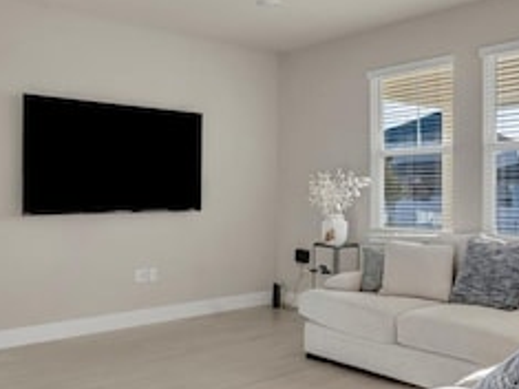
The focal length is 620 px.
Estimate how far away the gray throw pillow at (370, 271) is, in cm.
450.8
